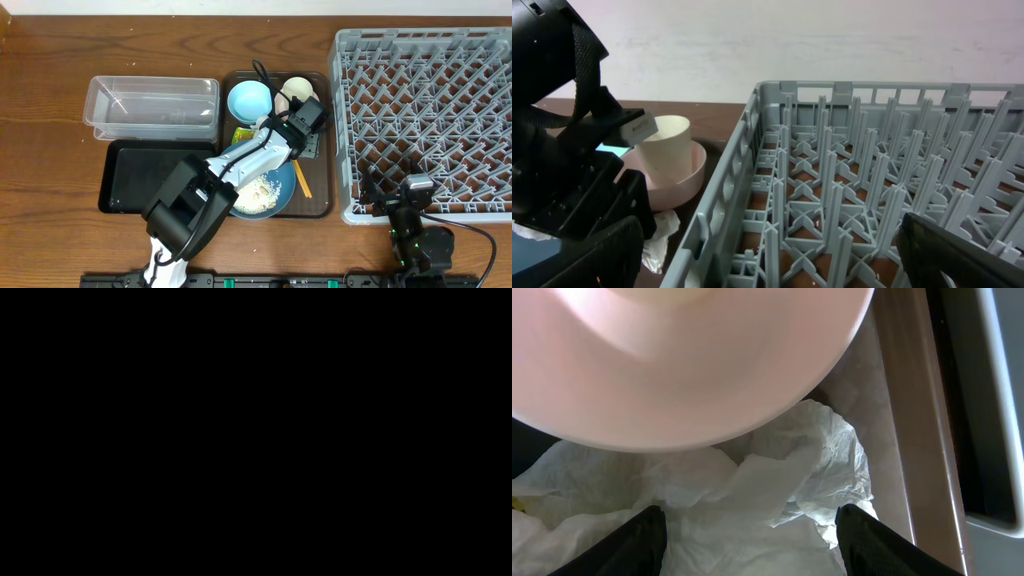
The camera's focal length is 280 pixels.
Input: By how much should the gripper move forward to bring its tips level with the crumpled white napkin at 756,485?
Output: About 0.9 centimeters.
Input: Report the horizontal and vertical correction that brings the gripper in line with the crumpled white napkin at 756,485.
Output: 0.3 centimeters right, 0.8 centimeters up.
